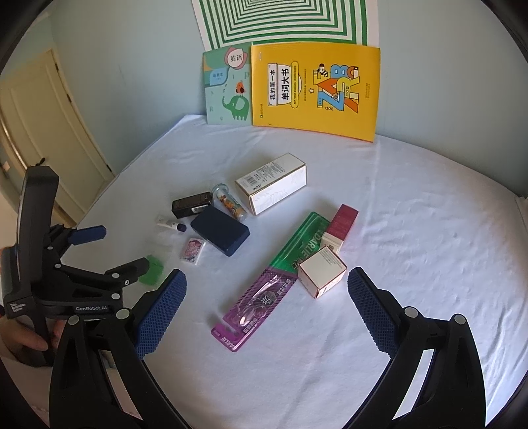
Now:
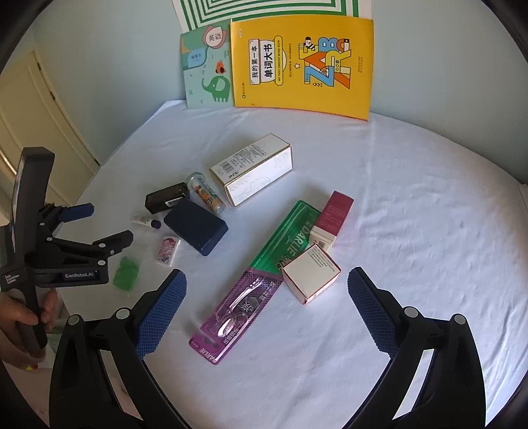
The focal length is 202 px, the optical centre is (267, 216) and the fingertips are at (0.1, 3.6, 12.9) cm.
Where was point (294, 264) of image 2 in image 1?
[308, 261]
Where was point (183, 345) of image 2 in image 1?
[205, 334]
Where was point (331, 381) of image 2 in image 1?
[338, 368]
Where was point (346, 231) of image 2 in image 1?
[351, 238]
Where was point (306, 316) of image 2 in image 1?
[317, 309]
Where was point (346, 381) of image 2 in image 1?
[351, 368]
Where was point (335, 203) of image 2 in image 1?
[342, 214]
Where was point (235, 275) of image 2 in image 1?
[255, 273]
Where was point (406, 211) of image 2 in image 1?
[404, 223]
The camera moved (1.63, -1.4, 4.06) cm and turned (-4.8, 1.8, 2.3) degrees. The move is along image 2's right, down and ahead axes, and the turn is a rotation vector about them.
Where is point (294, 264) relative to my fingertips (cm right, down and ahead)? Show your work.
In image 1: (308, 261)
Lens distortion: small
With the camera's turn undone = (308, 261) rotated by (4.8, -1.8, -2.3) degrees = (302, 242)
Disparity in y = 242 - 264 = -22 px
Pixels from centre = 242 - 216 = 26 px
Depth = (focal length * move down - pixels from centre * move ahead) / disparity = (202 * (-1.4) - 26 * 4.06) / (-22) = (-282.8 - 105.56) / (-22) = -388.36 / (-22) = 17.7 cm
Right of the camera = (x - centre x) * depth / focal length = (294 - 267) * 17.7 / 202 = 2.4 cm
Down from the camera = (y - centre y) * depth / focal length = (264 - 216) * 17.7 / 202 = 4.2 cm
From the fingertips = (right, down, depth) - fingertips = (2.4, 4.2, 17.7) - (0.1, 3.6, 12.9) = (2.3, 0.6, 4.8) cm
Between the fingers? no
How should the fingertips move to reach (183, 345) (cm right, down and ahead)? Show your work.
In image 1: (205, 334)
Lens distortion: too large to triangulate
Depth by eye ≈ 18.5 cm
Right of the camera ≈ -9.7 cm
Down from the camera ≈ 15.0 cm
From the fingertips = (right, down, depth) - fingertips = (-9.7, 15.0, 18.5) - (0.1, 3.6, 12.9) = (-9.8, 11.4, 5.6) cm
Between the fingers? no
